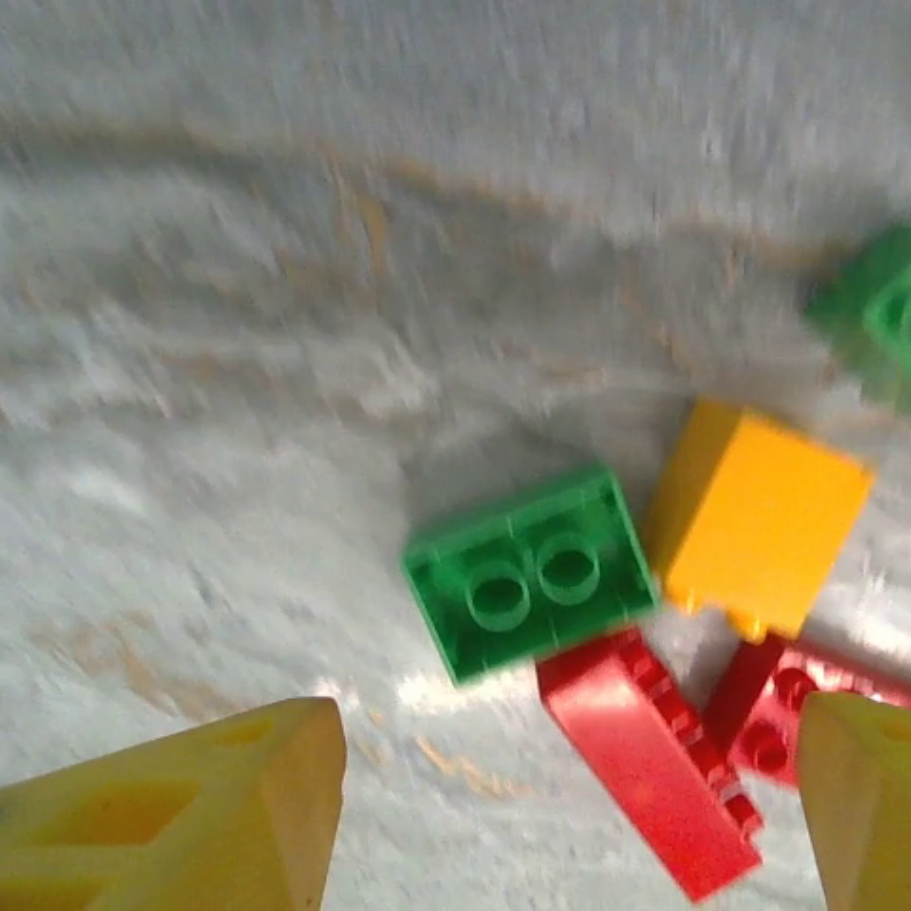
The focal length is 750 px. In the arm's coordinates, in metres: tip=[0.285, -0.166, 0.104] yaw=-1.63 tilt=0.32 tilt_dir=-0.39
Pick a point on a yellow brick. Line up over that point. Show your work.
Yellow brick: at (756, 511)
Spot straight below the gripper: (532, 576)
Gap right in the picture: about 0.044 m
Gap up in the picture: about 0.016 m
Picture right, in the arm's axes = (cos(yaw), sin(yaw)) = (cos(-1.63), sin(-1.63)) = (-0.059, -0.998)
Picture up, in the arm's axes = (-sin(yaw), cos(yaw)) = (0.998, -0.059)
Move = gap right * picture right + gap up * picture up = 0.044 * (-0.059, -0.998) + 0.016 * (0.998, -0.059) = (0.013, -0.045) m
Target = tip + move = (0.285, -0.166) + (0.013, -0.045) = (0.298, -0.211) m
Distance to move = sqrt(0.013^2 + (-0.045)^2) = 0.047 m
Already lined up (within 0.02 m)? 0.047 >= 0.02, so no
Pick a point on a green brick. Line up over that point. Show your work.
Green brick: at (902, 321)
Spot straight below the gripper: (532, 576)
Gap right in the picture: about 0.072 m
Gap up in the picture: about 0.053 m
Picture right, in the arm's axes = (cos(yaw), sin(yaw)) = (cos(-1.63), sin(-1.63)) = (-0.059, -0.998)
Picture up, in the arm's axes = (-sin(yaw), cos(yaw)) = (0.998, -0.059)
Move = gap right * picture right + gap up * picture up = 0.072 * (-0.059, -0.998) + 0.053 * (0.998, -0.059) = (0.049, -0.075) m
Target = tip + move = (0.285, -0.166) + (0.049, -0.075) = (0.334, -0.241) m
Distance to move = sqrt(0.049^2 + (-0.075)^2) = 0.090 m
Already lined up (within 0.02 m)? 0.090 >= 0.02, so no
